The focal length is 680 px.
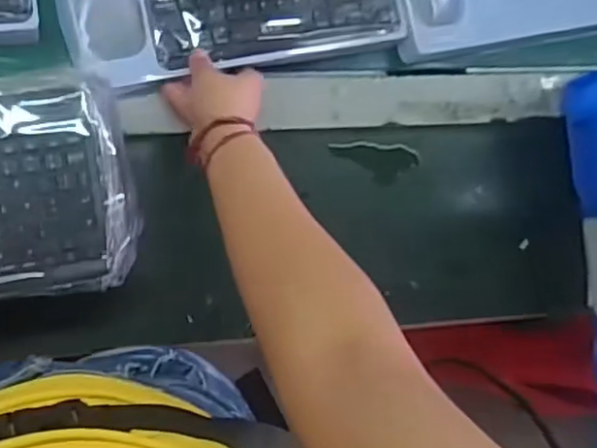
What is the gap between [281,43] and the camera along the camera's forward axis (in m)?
0.669

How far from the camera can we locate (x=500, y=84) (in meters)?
0.774

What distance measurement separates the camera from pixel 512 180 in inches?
30.49

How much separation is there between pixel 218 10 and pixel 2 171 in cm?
26.7

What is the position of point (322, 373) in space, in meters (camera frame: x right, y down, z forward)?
(0.010, 0.080, 0.370)

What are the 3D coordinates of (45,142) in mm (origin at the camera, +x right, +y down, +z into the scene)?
(-194, -63, 494)

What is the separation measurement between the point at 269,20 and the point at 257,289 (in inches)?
12.89

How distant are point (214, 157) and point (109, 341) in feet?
1.247

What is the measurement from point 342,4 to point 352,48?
0.144 ft

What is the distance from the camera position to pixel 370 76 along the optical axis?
0.728 metres

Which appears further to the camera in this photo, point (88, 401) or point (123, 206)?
point (123, 206)

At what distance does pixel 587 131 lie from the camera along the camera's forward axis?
30.09 inches

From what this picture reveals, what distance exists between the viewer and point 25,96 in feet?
1.618

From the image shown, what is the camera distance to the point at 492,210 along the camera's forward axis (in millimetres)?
756

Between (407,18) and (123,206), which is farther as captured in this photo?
(407,18)

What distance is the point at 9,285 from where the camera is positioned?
0.487 meters

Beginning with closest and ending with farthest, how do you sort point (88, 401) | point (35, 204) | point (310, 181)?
point (88, 401) < point (35, 204) < point (310, 181)

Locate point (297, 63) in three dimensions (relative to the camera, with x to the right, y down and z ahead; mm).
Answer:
(-6, -156, 684)

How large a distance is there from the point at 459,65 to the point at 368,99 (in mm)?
115

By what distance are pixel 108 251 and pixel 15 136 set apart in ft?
0.370

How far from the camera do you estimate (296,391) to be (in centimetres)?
38.0

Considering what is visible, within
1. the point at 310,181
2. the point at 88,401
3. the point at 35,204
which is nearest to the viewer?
the point at 88,401
